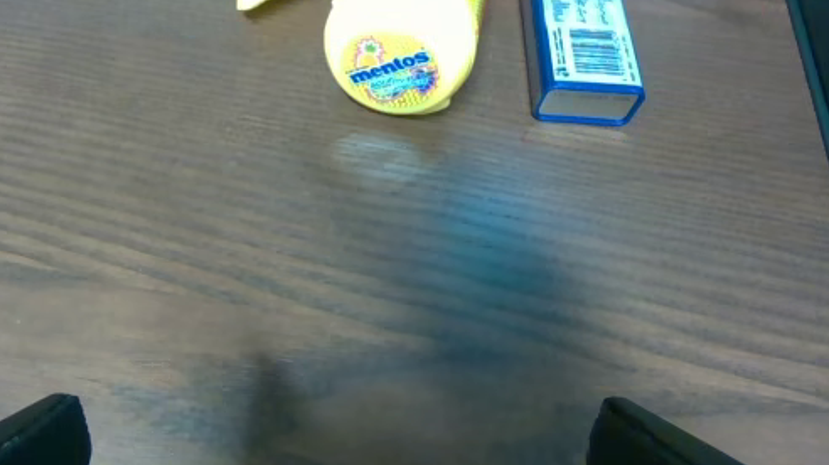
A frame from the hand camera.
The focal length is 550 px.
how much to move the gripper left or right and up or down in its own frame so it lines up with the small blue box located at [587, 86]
right: 9.8 cm and up: 3.0 cm

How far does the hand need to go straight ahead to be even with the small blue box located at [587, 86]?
about 14.4 cm

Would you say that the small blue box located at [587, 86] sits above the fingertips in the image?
yes

